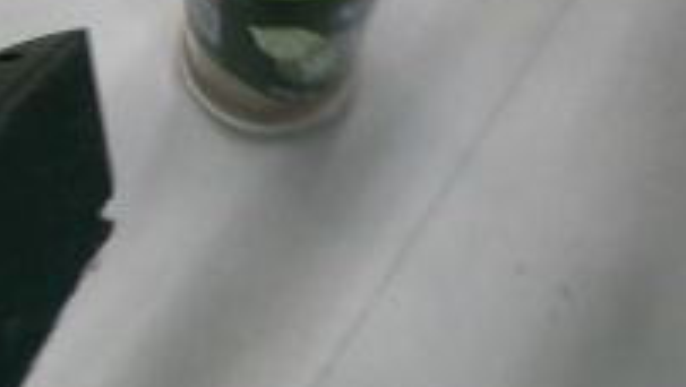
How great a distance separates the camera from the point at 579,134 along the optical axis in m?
0.184

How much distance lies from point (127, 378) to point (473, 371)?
0.072 m

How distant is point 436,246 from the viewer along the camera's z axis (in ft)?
0.556

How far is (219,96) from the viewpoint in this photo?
0.157 m

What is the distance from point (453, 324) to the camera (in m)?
0.165

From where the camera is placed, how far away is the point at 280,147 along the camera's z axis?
17.1 cm

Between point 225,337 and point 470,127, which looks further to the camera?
point 470,127

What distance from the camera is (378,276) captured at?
0.165 metres

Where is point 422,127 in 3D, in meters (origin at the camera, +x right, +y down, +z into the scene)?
(0.020, -0.016, 0.178)

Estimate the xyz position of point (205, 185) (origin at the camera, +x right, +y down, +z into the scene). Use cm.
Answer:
(-3.0, -0.2, 16.5)

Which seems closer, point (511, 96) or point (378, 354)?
point (378, 354)

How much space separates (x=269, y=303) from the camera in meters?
0.160

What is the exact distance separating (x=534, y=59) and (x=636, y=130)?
0.106 feet

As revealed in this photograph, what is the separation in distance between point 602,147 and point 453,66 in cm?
4.3

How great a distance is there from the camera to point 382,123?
17.6 centimetres

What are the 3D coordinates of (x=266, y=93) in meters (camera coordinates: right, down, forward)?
(-0.015, -0.020, 0.148)

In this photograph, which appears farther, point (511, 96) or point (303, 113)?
point (511, 96)

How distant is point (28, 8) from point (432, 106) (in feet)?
0.319

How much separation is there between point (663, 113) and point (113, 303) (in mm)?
143

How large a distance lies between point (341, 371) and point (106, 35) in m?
0.093

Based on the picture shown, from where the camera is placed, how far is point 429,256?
6.64 inches
